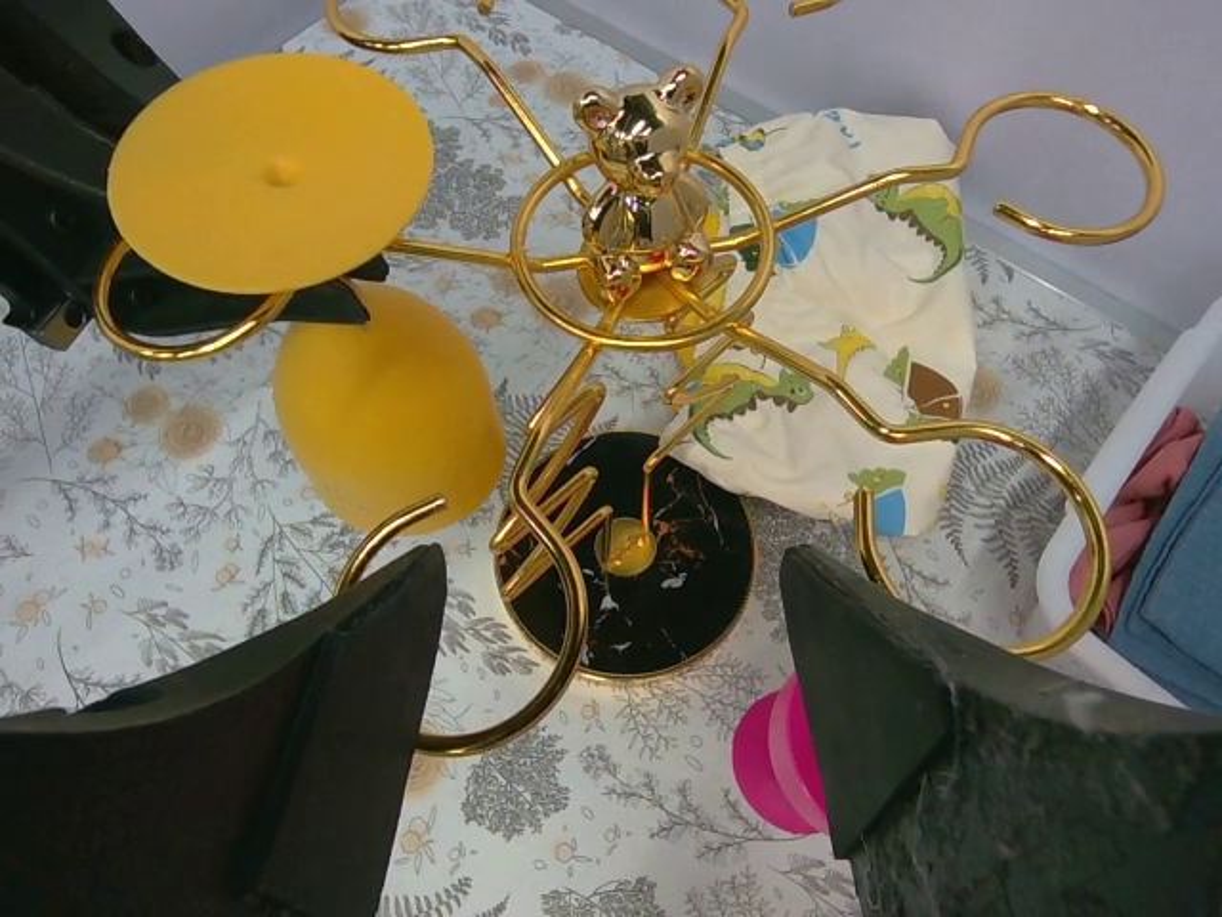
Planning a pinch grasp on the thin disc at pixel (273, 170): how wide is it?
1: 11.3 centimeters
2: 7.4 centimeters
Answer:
2
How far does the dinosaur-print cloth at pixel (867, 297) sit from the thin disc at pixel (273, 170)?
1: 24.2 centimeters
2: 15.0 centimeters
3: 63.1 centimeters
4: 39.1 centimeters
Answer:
4
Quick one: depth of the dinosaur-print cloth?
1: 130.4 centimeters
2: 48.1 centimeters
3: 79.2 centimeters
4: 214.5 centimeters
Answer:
2
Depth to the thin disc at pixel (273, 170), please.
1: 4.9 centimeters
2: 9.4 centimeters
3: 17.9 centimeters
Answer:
3
